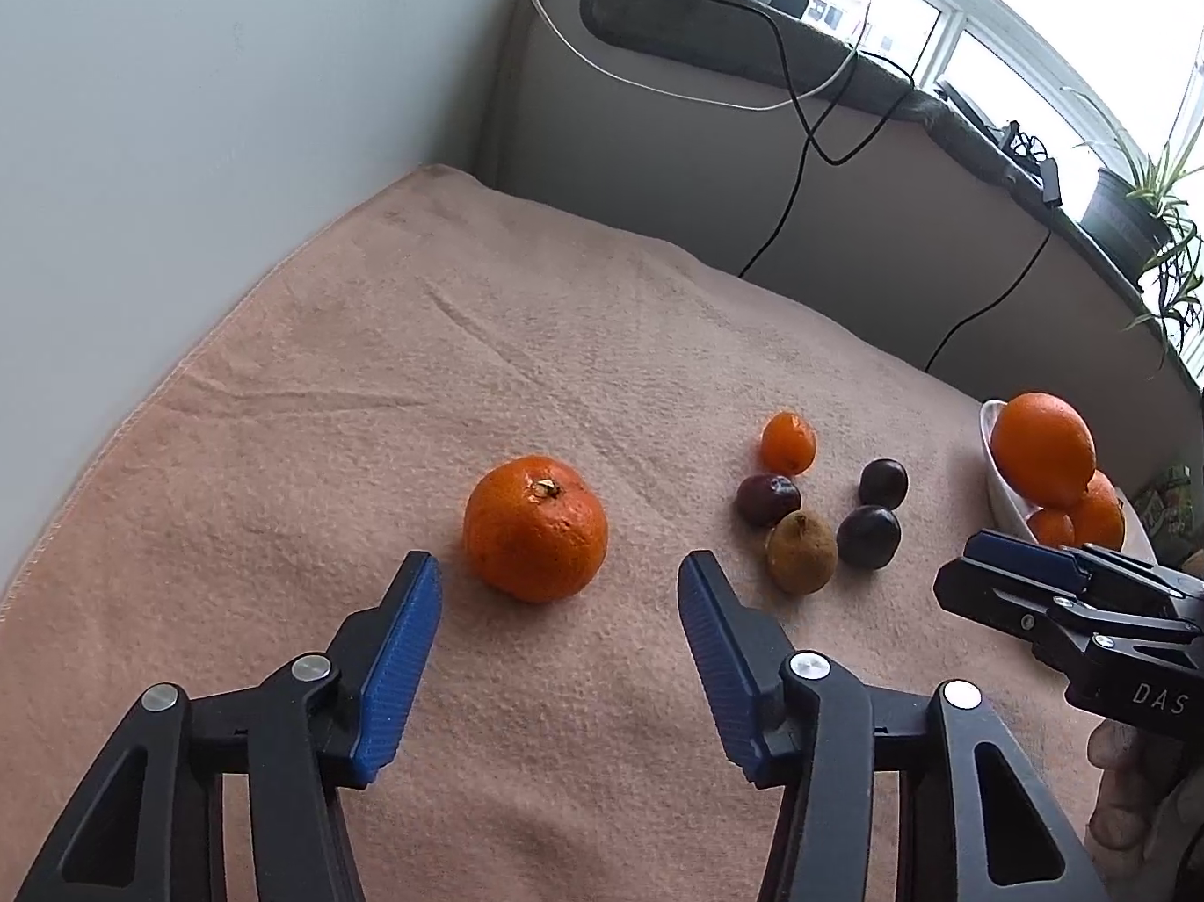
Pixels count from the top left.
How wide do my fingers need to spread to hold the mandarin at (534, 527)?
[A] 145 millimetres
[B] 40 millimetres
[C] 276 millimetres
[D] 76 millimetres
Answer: [B]
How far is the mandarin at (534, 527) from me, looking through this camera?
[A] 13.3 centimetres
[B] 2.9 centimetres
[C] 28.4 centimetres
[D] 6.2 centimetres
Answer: [A]
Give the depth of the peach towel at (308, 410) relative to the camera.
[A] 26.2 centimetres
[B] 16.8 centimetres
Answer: [B]
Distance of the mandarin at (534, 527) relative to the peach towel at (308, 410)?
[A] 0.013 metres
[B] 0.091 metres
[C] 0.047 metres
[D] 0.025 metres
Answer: [B]
